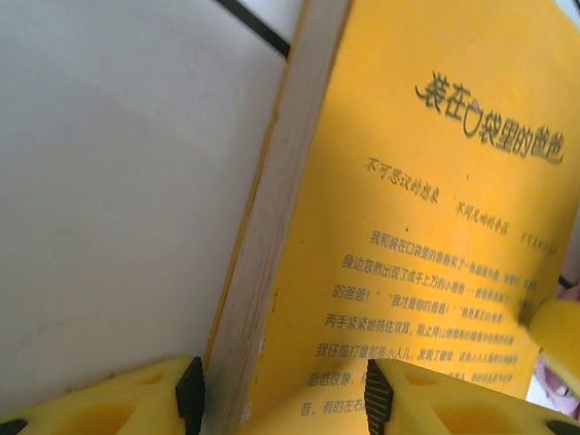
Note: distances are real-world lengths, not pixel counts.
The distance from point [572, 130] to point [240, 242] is 136 mm.
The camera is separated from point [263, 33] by 93 mm.
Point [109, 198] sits 78 mm from the camera.
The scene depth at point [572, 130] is 154 mm.
